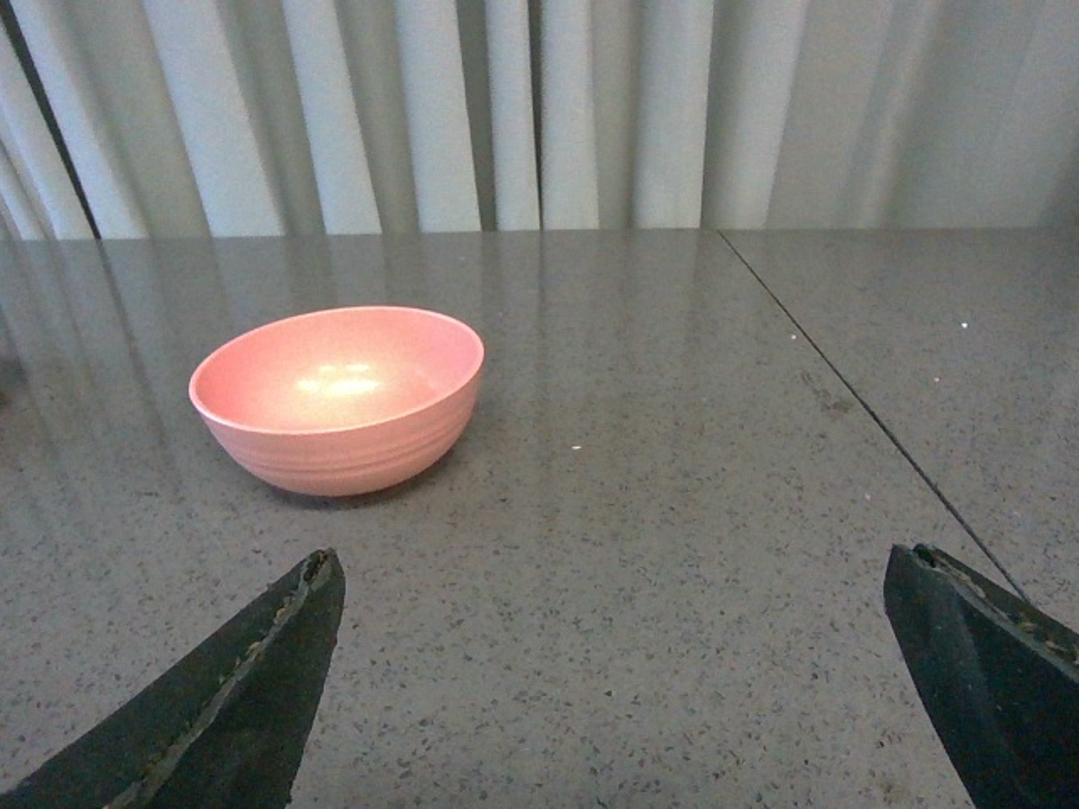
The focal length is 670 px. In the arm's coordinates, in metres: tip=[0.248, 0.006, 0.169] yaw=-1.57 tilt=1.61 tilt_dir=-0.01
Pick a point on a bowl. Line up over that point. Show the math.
Bowl: pixel (334, 400)
Going straight down, the gripper lands: below the picture
Error right in the picture ≈ -0.129 m
Error up in the picture ≈ 0.266 m
Picture right, in the arm's axes = (cos(yaw), sin(yaw)) = (cos(-1.57), sin(-1.57)) = (0.001, -1.000)
Picture up, in the arm's axes = (-sin(yaw), cos(yaw)) = (1.000, 0.001)
Move = error right * picture right + error up * picture up = -0.129 * (0.001, -1.000) + 0.266 * (1.000, 0.001) = (0.266, 0.129) m
Target = tip + move = (0.248, 0.006) + (0.266, 0.129) = (0.514, 0.135) m
Length of the move = sqrt(0.266^2 + 0.129^2) = 0.296 m
Lined up before the move (within 0.02 m)? 0.296 >= 0.02, so no
